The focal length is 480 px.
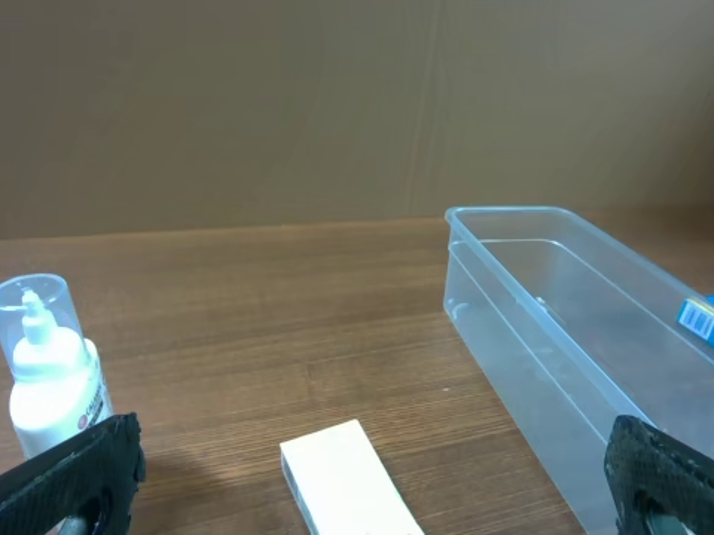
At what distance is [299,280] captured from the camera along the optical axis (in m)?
0.503

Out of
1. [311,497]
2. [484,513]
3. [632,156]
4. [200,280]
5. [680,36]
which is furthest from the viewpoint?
[632,156]

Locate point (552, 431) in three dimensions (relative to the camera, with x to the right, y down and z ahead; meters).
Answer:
(0.126, 0.106, 0.303)

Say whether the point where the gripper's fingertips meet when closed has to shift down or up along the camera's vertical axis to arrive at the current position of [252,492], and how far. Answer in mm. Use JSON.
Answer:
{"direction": "down", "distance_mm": 98}

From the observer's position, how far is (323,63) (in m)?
0.533

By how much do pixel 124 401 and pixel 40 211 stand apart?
306 millimetres

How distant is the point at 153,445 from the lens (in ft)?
1.020

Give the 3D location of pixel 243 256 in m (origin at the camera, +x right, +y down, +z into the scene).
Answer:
(-0.125, -0.012, 0.542)

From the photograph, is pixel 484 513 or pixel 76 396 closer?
pixel 76 396

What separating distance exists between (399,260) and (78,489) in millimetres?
488

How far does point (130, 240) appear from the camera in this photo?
0.560m

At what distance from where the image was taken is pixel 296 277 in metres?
0.509

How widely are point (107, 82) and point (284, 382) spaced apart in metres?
0.355

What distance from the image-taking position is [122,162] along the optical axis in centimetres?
53.1

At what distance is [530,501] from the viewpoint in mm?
287

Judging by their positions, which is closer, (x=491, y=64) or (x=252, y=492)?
(x=252, y=492)

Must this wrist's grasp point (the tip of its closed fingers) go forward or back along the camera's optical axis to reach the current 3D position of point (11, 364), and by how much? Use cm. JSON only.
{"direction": "forward", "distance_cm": 11.8}

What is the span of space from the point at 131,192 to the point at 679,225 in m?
0.764

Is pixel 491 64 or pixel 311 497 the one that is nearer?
pixel 311 497

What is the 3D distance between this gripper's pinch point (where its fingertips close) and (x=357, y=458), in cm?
20.0

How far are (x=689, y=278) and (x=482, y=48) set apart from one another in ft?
1.223

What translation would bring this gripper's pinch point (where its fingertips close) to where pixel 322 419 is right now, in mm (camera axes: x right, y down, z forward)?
(-27, 72, 242)

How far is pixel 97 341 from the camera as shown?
1.304 feet

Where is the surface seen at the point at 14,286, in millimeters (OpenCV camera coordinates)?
(-148, 8, 213)

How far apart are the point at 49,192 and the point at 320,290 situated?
0.312 meters

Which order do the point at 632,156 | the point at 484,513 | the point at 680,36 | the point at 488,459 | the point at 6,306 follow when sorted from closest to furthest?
the point at 6,306
the point at 484,513
the point at 488,459
the point at 680,36
the point at 632,156

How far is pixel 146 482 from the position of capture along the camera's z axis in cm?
28.7
